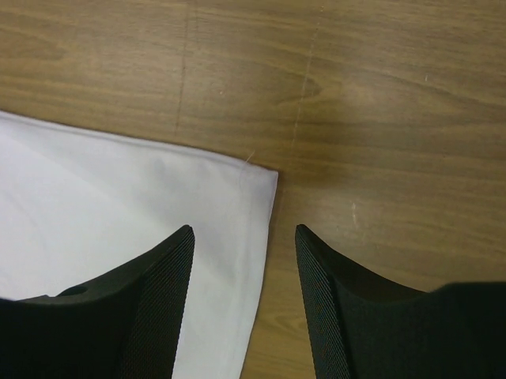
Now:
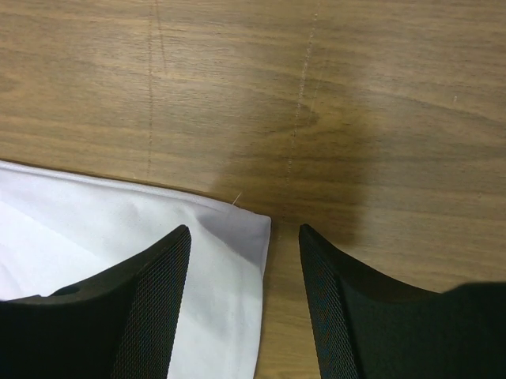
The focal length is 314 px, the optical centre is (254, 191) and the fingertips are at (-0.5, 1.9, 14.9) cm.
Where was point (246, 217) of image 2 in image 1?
[257, 172]
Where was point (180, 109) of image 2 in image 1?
[208, 79]
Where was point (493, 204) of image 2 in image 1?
[455, 163]
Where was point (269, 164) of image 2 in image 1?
[278, 127]
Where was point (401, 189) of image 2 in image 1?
[383, 150]
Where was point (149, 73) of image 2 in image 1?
[184, 48]
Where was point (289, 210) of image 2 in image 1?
[294, 166]
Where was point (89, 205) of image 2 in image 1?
[122, 159]
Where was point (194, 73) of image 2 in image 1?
[221, 49]
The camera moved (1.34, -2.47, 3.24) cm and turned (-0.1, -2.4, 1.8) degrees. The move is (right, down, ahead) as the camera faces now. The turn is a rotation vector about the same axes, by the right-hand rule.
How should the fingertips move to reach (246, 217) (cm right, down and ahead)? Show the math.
Match in image 1: (257, 172)
Lens distortion: small
With the camera's turn undone = (257, 172) rotated by (0.1, 2.4, -1.8) degrees = (270, 171)
Shift in y = 171 - 217 = -46 px
Pixels from centre = 171 - 191 = -20 px
Depth = (focal length * move down - pixels from centre * move ahead) / shift = (314 * (-2.47) - (-20) * 3.24) / (-46) = (-775.58 - (-64.8)) / (-46) = -710.78 / (-46) = 15.5 cm
Right of the camera = (x - centre x) * depth / focal length = (246 - 254) * 15.5 / 314 = -0.4 cm
Down from the camera = (y - centre y) * depth / focal length = (217 - 191) * 15.5 / 314 = 1.3 cm
From the fingertips = (right, down, depth) - fingertips = (-0.4, 1.3, 15.5) - (-0.5, 1.9, 14.9) = (0.1, -0.6, 0.6) cm
Between the fingers? maybe
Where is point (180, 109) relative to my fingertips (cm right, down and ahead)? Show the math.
Match in image 1: (208, 79)
Lens distortion: small
With the camera's turn undone = (208, 79) rotated by (0.1, 2.4, -1.8) degrees = (218, 80)
Shift in x = 218 - 180 = 38 px
Pixels from centre = 218 - 254 = -36 px
Depth = (focal length * move right - pixels from centre * move ahead) / shift = (314 * 1.34 - (-36) * 3.24) / 38 = (420.76 - (-116.64)) / 38 = 537.4 / 38 = 14.1 cm
Right of the camera = (x - centre x) * depth / focal length = (180 - 254) * 14.1 / 314 = -3.3 cm
Down from the camera = (y - centre y) * depth / focal length = (109 - 191) * 14.1 / 314 = -3.7 cm
From the fingertips = (right, down, depth) - fingertips = (-3.3, -3.7, 14.1) - (-0.5, 1.9, 14.9) = (-2.8, -5.6, -0.8) cm
Between the fingers? no
